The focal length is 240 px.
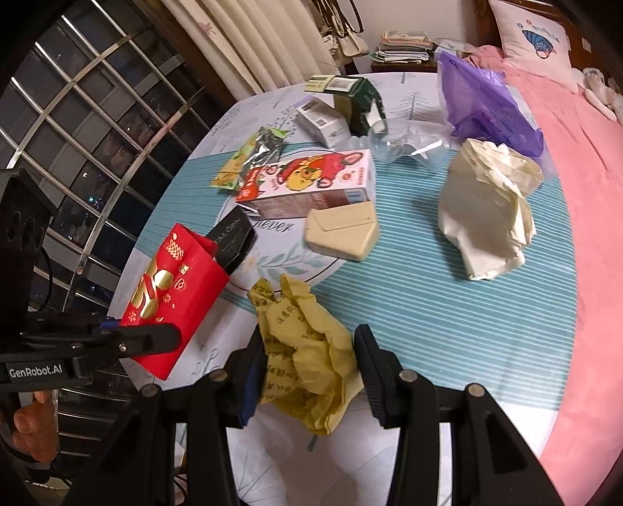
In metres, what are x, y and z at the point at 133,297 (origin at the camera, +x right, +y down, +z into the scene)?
(-0.113, 0.018, 0.119)

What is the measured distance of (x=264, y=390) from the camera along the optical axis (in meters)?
0.099

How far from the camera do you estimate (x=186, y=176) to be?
0.416 m

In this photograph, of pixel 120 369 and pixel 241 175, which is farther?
pixel 120 369

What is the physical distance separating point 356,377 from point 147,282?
5.02 inches

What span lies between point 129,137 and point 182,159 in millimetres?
215

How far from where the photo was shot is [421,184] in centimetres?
20.4

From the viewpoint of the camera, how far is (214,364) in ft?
0.688

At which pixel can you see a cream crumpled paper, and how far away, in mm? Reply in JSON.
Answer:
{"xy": [491, 218], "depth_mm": 113}

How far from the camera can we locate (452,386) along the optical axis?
13.0cm

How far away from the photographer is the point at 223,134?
0.432m

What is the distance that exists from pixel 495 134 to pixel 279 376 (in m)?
0.275

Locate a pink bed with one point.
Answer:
[592, 195]

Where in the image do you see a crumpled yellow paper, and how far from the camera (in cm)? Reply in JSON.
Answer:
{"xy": [308, 351], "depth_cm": 10.0}

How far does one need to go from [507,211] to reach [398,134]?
0.497 ft

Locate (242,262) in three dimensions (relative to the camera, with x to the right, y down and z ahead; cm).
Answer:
(-7.5, -0.6, 24.8)

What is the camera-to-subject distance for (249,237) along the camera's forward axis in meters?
0.251

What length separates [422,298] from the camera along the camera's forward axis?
16.5 cm

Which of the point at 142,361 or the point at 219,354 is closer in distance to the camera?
the point at 142,361

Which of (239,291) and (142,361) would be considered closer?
(142,361)

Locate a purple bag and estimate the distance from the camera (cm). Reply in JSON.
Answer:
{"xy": [483, 101], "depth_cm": 13.8}
